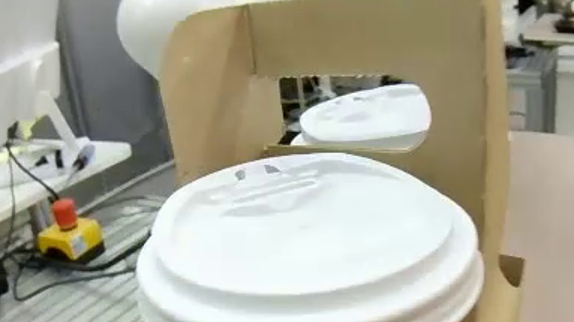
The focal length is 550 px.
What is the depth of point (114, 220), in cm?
98.2
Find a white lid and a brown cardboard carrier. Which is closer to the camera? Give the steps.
White lid: pixel (321, 264), depth ≈ 10.8 cm
Brown cardboard carrier: pixel (435, 39), depth ≈ 16.4 cm
Comparison: 10.8 < 16.4
Answer: white lid
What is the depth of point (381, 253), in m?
0.11
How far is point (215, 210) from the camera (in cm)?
13.2
